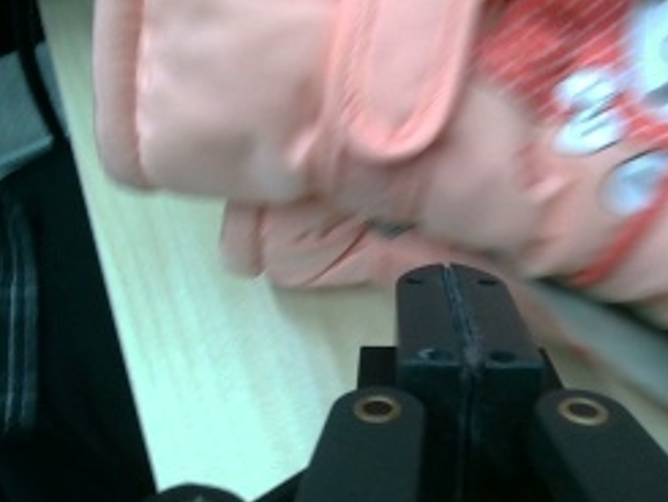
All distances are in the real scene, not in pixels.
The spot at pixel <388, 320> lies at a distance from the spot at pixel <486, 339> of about 0.10 meters.
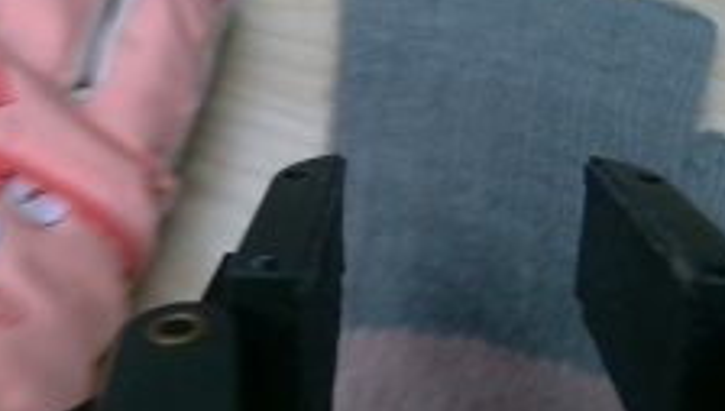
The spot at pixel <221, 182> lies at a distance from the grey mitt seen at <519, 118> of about 0.07 meters.
